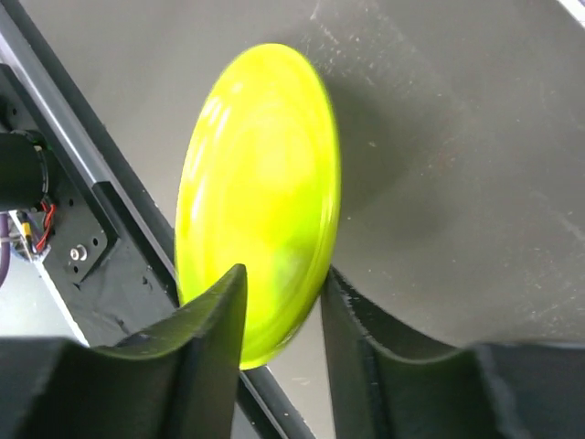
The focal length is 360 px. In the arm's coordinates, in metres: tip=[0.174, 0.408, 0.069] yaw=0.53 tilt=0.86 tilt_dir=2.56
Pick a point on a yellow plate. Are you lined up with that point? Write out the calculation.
Yellow plate: pixel (259, 206)
Where the gripper would land if it went straight down: (294, 266)
Gap right in the image: about -0.028 m
Gap up in the image: about 0.024 m
Image right, in the arm's axes = (cos(yaw), sin(yaw)) = (cos(0.53), sin(0.53)) = (0.863, 0.506)
Image up, in the arm's axes = (-sin(yaw), cos(yaw)) = (-0.506, 0.863)
Move = gap right * image right + gap up * image up = -0.028 * (0.863, 0.506) + 0.024 * (-0.506, 0.863) = (-0.036, 0.007) m
New position = tip + move = (0.174, 0.408) + (-0.036, 0.007) = (0.138, 0.415) m
Length of the move = sqrt((-0.036)^2 + 0.007^2) = 0.037 m
Lined up (within 0.02 m)? 0.037 >= 0.02, so no
